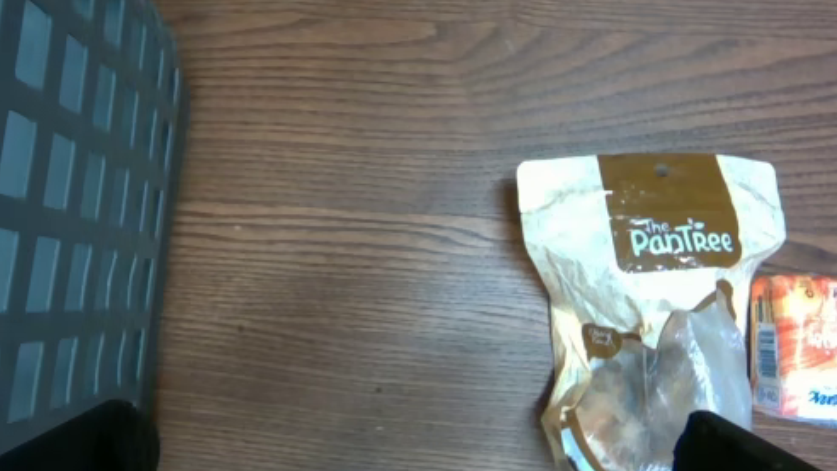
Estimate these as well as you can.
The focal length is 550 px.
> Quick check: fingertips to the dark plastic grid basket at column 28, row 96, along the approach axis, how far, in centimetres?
Roughly 10.7 centimetres
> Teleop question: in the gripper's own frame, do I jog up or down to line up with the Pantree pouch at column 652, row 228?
Down
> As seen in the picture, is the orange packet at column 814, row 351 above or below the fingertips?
Above
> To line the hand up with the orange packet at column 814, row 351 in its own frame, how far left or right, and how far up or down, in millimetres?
214 millimetres to the right, 108 millimetres down
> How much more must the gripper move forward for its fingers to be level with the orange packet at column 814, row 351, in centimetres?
Roughly 16.4 centimetres
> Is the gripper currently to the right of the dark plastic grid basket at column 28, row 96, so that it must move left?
Yes
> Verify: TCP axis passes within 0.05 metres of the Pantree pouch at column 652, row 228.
No
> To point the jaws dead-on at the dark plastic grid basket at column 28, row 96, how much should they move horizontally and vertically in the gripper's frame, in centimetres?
12.2 centimetres to the left, 3.6 centimetres up
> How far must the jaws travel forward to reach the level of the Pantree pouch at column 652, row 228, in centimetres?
Roughly 18.4 centimetres
